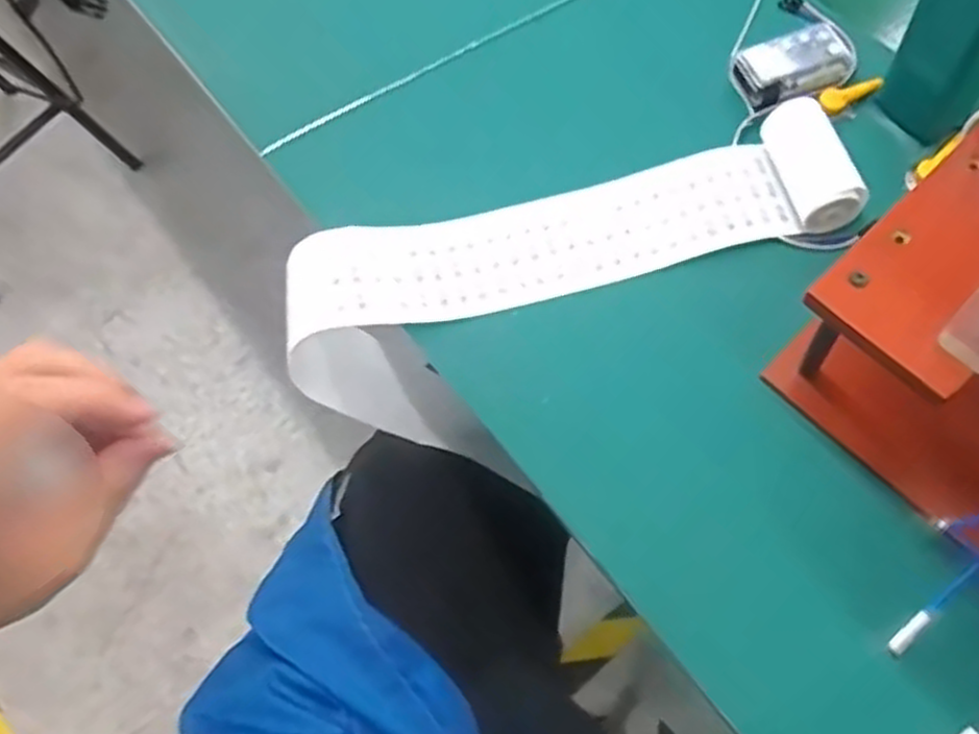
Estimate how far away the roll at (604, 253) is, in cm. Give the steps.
Edges: (285, 358), (868, 198)
Physical size: about 37.2 cm
Size in pixels = sqrt((868 - 285)^2 + (358 - 198)^2) = 605 px
Focal length: about 810 px
Depth = focal length * physical size / size in pixels = 810 * 37.2 / 605 = 49.8 cm
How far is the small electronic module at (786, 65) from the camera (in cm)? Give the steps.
Edges: (734, 86), (853, 46)
Physical size: about 7.8 cm
Size in pixels = sqrt((853 - 734)^2 + (86 - 46)^2) = 126 px
Depth = focal length * physical size / size in pixels = 810 * 7.8 / 126 = 50.1 cm
